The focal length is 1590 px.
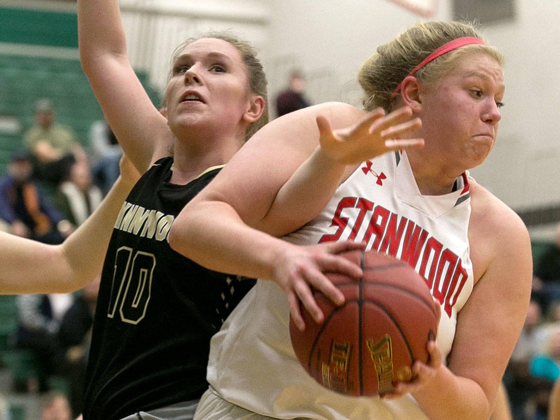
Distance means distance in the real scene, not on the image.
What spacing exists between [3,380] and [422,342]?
1432 cm

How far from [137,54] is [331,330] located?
92.4 ft

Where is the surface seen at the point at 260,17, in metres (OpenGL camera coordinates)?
(-0.44, 4.40, -36.18)

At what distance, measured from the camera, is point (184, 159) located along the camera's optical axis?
5.00 m

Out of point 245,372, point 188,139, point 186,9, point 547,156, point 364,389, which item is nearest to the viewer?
point 364,389

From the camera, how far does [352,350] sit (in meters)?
3.25

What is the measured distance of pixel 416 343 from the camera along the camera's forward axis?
3.29 m

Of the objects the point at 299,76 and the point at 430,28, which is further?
the point at 299,76

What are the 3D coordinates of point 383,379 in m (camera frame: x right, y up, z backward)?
(0.21, -0.35, -3.30)

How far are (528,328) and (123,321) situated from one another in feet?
49.4

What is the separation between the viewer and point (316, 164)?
3471 mm

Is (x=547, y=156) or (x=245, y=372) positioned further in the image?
(x=547, y=156)

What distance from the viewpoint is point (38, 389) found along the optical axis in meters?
16.6

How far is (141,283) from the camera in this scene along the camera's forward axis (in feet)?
15.5

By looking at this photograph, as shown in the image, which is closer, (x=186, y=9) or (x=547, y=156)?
(x=547, y=156)

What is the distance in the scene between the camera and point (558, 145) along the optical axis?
28.4 m

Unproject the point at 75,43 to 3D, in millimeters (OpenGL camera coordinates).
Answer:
(-4310, 3518, -33523)

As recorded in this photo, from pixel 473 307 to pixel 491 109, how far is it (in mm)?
558

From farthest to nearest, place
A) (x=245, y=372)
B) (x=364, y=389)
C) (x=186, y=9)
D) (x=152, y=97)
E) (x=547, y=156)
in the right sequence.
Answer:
(x=186, y=9), (x=547, y=156), (x=152, y=97), (x=245, y=372), (x=364, y=389)

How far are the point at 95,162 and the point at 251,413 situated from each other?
62.7ft

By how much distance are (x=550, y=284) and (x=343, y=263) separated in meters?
20.2

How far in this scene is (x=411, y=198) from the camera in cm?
411

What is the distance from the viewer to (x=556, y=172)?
28492 mm
